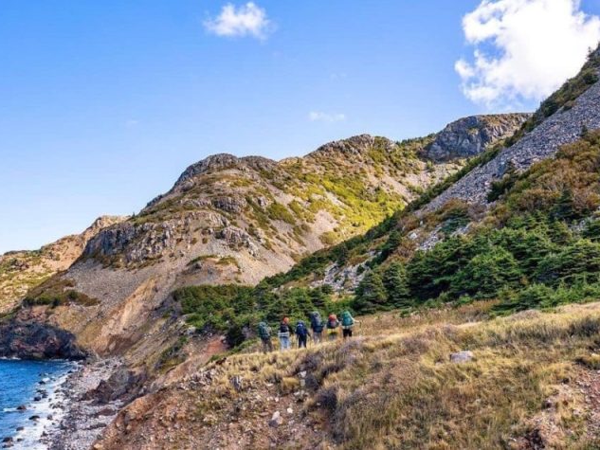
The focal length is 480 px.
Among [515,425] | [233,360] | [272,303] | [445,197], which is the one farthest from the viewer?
[445,197]

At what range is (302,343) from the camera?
2546 cm

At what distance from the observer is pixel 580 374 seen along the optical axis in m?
13.4

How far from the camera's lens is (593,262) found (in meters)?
25.7

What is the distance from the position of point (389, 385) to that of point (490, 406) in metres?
3.69

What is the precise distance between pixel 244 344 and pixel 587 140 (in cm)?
3387

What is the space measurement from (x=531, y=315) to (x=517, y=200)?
23534 millimetres

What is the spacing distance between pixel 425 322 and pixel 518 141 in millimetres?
37470

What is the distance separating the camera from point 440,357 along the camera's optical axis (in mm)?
16939

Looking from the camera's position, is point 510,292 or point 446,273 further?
point 446,273

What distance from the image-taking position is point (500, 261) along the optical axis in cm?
3057

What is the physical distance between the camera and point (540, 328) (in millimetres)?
16315

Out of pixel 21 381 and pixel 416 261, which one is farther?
pixel 21 381

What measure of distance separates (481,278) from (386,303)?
7.81 metres

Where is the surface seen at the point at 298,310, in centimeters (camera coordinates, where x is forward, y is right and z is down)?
(4061, -20, 722)

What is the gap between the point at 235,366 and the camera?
22.7 metres

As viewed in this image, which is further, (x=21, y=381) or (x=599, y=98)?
(x=21, y=381)

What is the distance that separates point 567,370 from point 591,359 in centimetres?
74

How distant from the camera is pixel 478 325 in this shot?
1911 centimetres

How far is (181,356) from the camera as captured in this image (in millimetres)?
44411

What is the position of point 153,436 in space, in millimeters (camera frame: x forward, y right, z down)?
(20121, -6290, 9043)

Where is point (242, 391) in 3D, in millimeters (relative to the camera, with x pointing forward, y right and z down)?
(20719, -2530, 7257)

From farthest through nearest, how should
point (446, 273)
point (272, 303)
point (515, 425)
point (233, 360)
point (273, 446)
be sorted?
point (272, 303), point (446, 273), point (233, 360), point (273, 446), point (515, 425)
